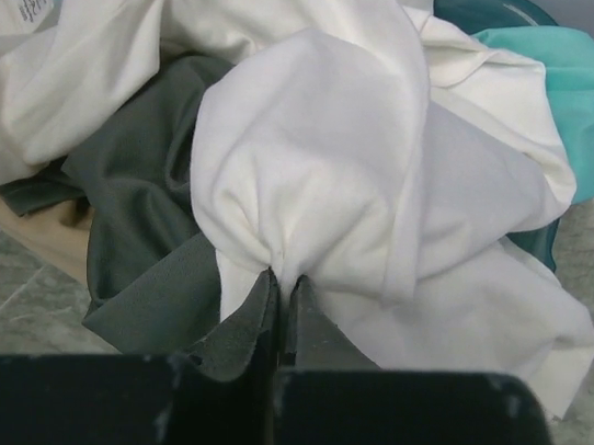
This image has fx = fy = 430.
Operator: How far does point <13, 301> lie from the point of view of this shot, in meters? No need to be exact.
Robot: 0.32 m
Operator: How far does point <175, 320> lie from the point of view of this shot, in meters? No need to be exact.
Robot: 0.18 m
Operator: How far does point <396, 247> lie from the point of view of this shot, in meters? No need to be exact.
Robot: 0.14 m
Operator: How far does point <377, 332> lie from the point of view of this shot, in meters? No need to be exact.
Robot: 0.15 m
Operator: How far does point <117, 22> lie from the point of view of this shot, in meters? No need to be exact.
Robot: 0.20 m
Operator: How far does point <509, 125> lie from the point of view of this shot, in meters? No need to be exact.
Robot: 0.24 m
